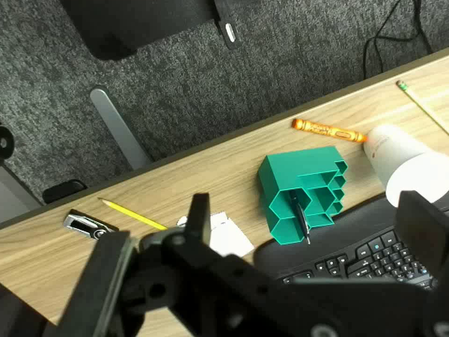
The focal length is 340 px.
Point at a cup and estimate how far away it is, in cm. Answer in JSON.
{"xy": [391, 152], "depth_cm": 46.8}
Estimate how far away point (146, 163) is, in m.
1.370
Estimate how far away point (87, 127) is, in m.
1.291
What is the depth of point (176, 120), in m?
1.321
